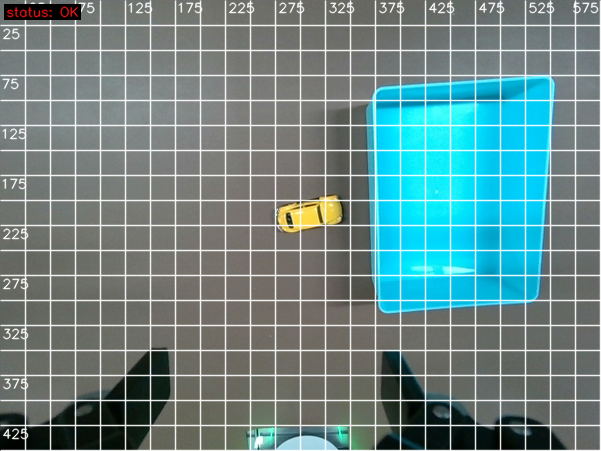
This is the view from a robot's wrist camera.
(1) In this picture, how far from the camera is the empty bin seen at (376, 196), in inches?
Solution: Roughly 19.7 inches
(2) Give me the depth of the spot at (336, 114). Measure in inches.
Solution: Roughly 22.8 inches
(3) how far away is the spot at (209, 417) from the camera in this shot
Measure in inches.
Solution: Roughly 27.2 inches
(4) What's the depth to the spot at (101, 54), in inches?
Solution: Roughly 21.9 inches
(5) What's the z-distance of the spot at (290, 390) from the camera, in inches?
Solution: Roughly 26.8 inches
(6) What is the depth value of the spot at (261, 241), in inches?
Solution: Roughly 24.5 inches
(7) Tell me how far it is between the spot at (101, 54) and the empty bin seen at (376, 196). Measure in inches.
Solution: Roughly 18.5 inches
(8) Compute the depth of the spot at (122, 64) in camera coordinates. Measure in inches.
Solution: Roughly 22.0 inches
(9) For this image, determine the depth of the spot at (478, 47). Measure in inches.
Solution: Roughly 22.0 inches
